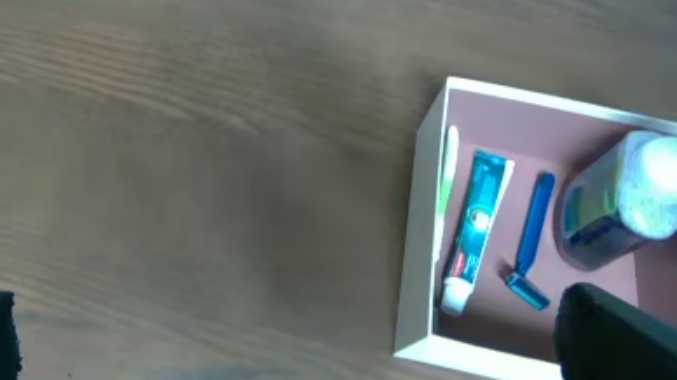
Relative to the hand, does the blue razor fall on the left or right?
[A] left [B] right
B
In the approach direction, what's the distance between the fingertips and the spray bottle?
[A] 18.6 inches [B] 9.4 inches [C] 36.6 inches
B
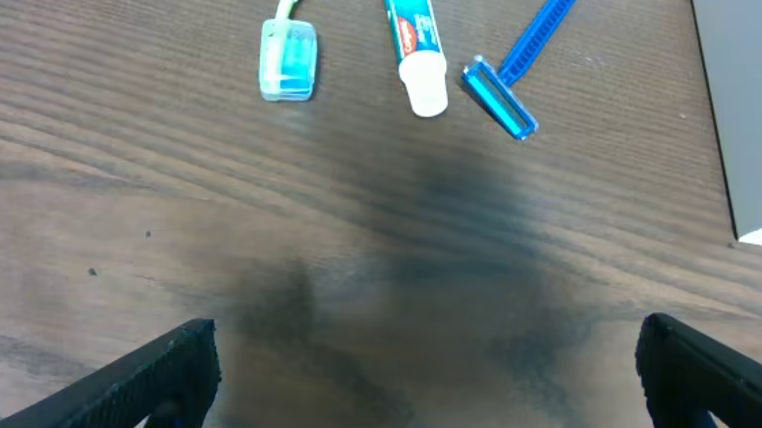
Relative to the hand, does the blue razor fall on the left or right?
[A] right [B] left
A
In the approach direction, what's the distance between the fingertips and the blue razor?
[A] 11.0 inches [B] 5.4 inches [C] 2.6 inches [D] 22.6 inches
B
